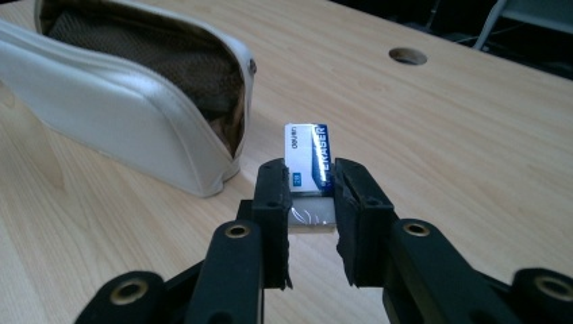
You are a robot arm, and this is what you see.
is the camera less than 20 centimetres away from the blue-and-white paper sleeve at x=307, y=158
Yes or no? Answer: yes
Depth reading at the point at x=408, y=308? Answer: 6.3 centimetres
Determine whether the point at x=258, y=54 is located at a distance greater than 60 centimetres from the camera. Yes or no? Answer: no
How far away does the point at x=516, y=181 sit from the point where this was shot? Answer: 24.3 centimetres
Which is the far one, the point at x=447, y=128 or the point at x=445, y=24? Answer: the point at x=445, y=24
